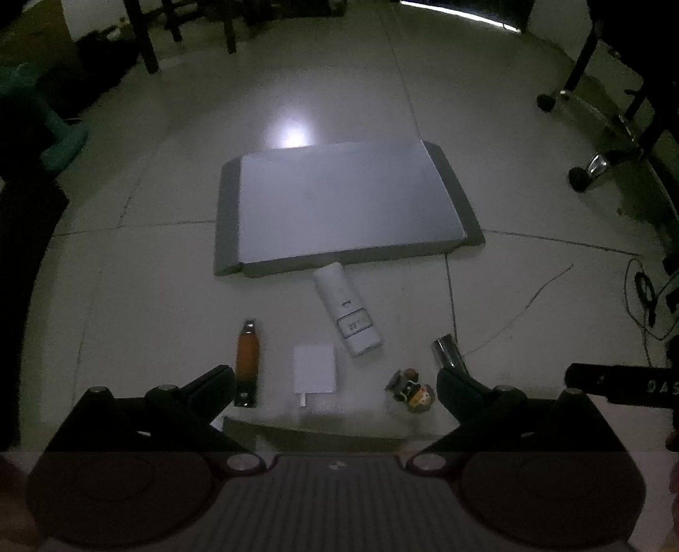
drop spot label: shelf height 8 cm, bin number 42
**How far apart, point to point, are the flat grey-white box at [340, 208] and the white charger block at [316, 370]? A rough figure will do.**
25 cm

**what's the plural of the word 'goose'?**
geese

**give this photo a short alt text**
small objects lined up on a pale floor in front of a robot gripper in a dim room.

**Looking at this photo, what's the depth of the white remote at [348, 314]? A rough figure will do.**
42 cm

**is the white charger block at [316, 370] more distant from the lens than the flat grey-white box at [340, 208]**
nope

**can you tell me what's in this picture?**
a dim view from above a gripper shows a pale tiled floor with a flat grey platform and a few small items in front of it, including a white remote, a white square block and a small figurine.

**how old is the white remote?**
i can't tell its age from a photo.

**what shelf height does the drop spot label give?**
8 cm

